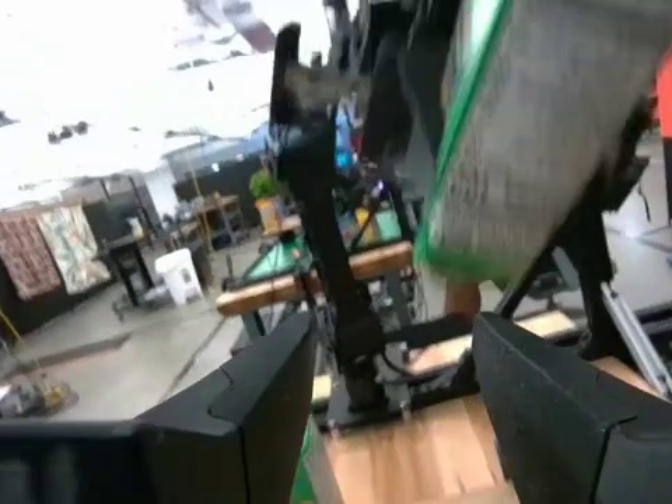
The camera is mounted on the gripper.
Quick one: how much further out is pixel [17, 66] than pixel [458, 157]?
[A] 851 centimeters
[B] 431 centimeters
[B]
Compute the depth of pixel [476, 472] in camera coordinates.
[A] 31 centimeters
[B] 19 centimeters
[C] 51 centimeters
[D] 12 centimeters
[C]
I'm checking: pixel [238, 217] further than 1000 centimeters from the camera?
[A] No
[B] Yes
[A]
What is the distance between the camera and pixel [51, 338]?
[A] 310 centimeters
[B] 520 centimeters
[B]
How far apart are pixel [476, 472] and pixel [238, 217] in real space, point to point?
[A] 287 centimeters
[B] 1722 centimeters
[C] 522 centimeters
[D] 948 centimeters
[C]
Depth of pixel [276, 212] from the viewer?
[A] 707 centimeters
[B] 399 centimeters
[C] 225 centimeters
[C]
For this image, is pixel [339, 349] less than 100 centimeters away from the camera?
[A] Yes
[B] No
[A]
